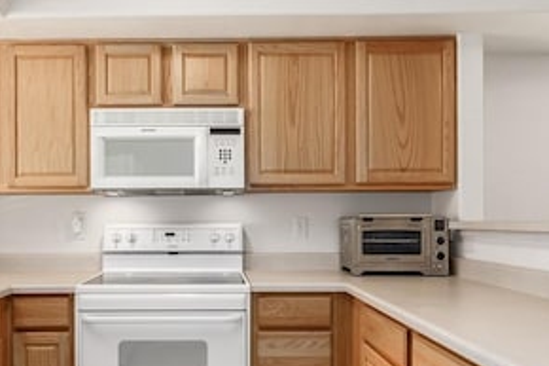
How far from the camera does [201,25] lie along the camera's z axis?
102 inches

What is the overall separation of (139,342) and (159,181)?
782 millimetres

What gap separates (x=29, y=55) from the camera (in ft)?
8.62

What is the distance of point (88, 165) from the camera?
103 inches

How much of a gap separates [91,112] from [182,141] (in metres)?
0.47

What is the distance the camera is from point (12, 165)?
2.58 m

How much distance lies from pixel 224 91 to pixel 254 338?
47.6 inches

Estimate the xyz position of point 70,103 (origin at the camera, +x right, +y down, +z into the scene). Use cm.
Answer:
(-103, -40, 263)

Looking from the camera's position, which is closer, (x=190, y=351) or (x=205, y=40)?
(x=190, y=351)

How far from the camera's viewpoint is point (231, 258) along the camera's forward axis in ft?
9.52

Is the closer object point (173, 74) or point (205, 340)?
point (205, 340)

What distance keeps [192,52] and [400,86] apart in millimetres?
1049

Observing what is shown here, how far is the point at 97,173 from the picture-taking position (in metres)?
2.56

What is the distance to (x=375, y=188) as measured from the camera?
2799mm

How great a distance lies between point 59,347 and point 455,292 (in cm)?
165

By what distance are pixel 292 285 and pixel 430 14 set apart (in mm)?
1369

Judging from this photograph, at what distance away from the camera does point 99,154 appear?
2563 mm

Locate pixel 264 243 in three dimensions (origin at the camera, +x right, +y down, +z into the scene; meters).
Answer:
(-0.07, 0.34, 3.01)

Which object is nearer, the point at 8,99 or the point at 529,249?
the point at 529,249

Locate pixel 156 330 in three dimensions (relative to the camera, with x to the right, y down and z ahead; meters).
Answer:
(-0.51, 0.63, 2.22)

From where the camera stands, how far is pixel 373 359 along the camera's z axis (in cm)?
204
